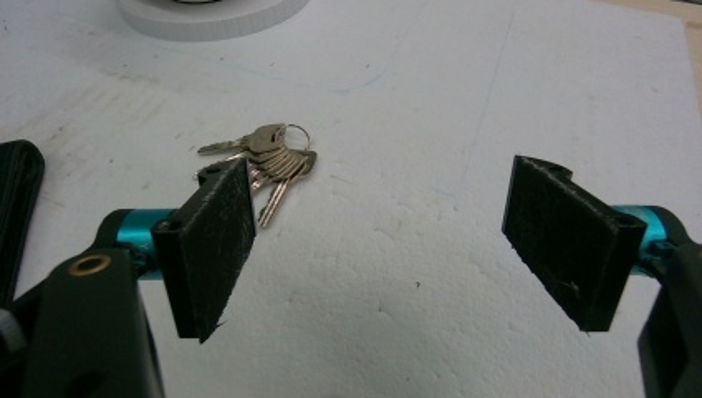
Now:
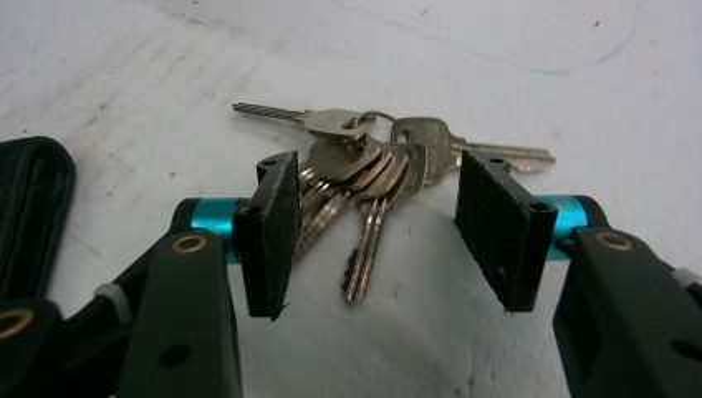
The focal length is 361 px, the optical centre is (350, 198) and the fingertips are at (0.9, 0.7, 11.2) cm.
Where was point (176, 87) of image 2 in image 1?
[112, 114]
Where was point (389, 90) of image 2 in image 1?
[247, 107]
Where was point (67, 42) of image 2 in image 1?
[31, 94]
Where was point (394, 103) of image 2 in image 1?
[250, 114]
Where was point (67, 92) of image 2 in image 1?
[33, 122]
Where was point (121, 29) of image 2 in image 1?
[72, 84]
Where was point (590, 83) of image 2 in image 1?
[358, 95]
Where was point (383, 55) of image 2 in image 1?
[245, 89]
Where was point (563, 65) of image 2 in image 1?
[345, 87]
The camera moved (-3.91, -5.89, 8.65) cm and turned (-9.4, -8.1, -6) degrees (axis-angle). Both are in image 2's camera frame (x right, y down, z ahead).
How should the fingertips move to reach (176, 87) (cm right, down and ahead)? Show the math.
Same point in image 1: (112, 114)
Lens distortion: small
With the camera's turn undone = (112, 114) rotated by (9.4, 8.1, 6) degrees = (181, 36)
Parallax in y = 36 - 87 = -51 px
Pixels from centre = 36 - 198 = -162 px
Depth = (focal length * move down - pixels from centre * move ahead) / parallax = (361 * (-5.89) - (-162) * 8.65) / (-51) = (-2126.29 - (-1401.3)) / (-51) = -724.99 / (-51) = 14.2 cm
Right of the camera = (x - centre x) * depth / focal length = (176 - 350) * 14.2 / 361 = -6.8 cm
Down from the camera = (y - centre y) * depth / focal length = (87 - 198) * 14.2 / 361 = -4.4 cm
Offset = (right, down, depth) - fingertips = (-6.8, -4.4, 14.2) - (0.9, 0.7, 11.2) = (-7.7, -5.1, 3.0) cm
If I closed now, would that point be between the fingertips? no
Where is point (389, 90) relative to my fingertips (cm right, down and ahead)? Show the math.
Same point in image 1: (247, 107)
Lens distortion: small
With the camera's turn undone = (247, 107) rotated by (9.4, 8.1, 6) degrees = (309, 36)
Parallax in x = 309 - 389 = -80 px
Pixels from centre = 309 - 350 = -41 px
Depth = (focal length * move right - pixels from centre * move ahead) / parallax = (361 * (-3.91) - (-41) * 8.65) / (-80) = (-1411.51 - (-354.65)) / (-80) = -1056.86 / (-80) = 13.2 cm
Right of the camera = (x - centre x) * depth / focal length = (389 - 350) * 13.2 / 361 = 1.4 cm
Down from the camera = (y - centre y) * depth / focal length = (90 - 198) * 13.2 / 361 = -3.9 cm
Offset = (right, down, depth) - fingertips = (1.4, -3.9, 13.2) - (0.9, 0.7, 11.2) = (0.5, -4.6, 2.0) cm
If I closed now, would that point be between the fingertips? no
